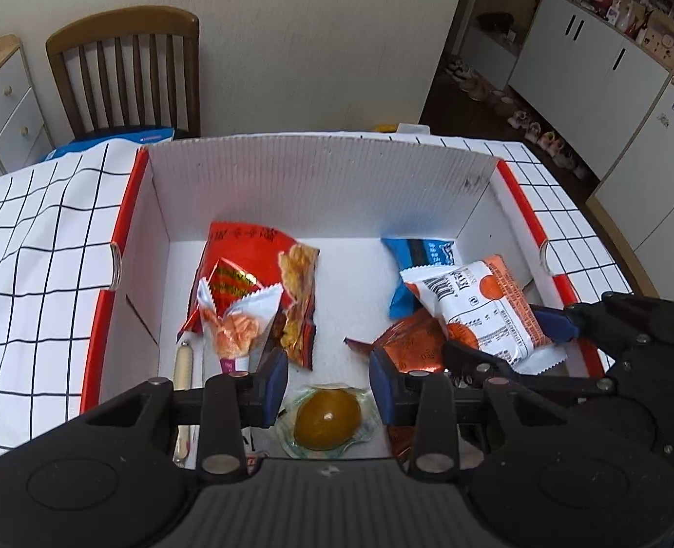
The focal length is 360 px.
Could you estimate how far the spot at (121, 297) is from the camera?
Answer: 17.1 cm.
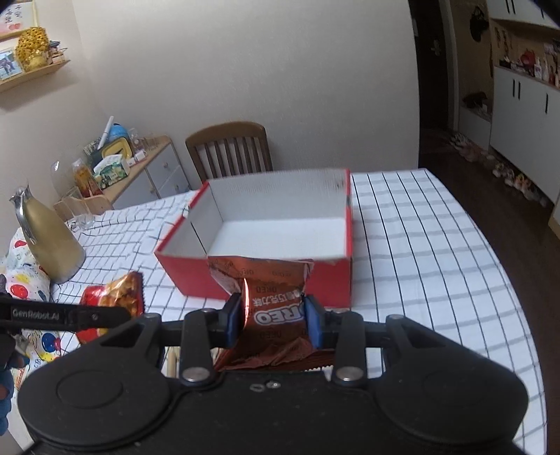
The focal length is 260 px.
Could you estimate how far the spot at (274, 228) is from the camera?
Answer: 51.1 cm.
